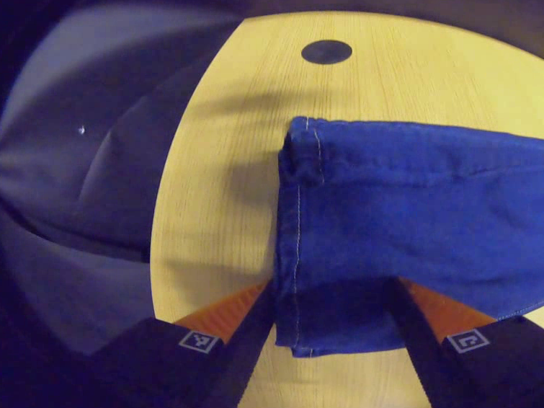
How far away does point column 305, row 199 sit from the point where this was shot? Give it in centimeters. No need to be exact. Leave out the unit.
16
How far do you reckon point column 320, row 227 is from point column 321, row 290? Give it in centimeters. No need to be exact. Leave out the unit.
5
Estimate the distance from the camera to point column 230, row 197. Give it in centimeters. No need to be exact. Leave out the unit.
18
i need the depth for point column 478, row 331
Give it in centimeters. No need to be exact. Leave out the unit.
5
camera distance: point column 478, row 238 less than point column 380, row 106?
yes
Please tell me the depth of point column 321, row 290 as seen from the camera. Give it in centimeters. No need to be exact. Leave out the unit.
13
From this vantage point, how far off is point column 320, row 227? Give it in centimeters. No need to be exact. Leave out the unit.
15
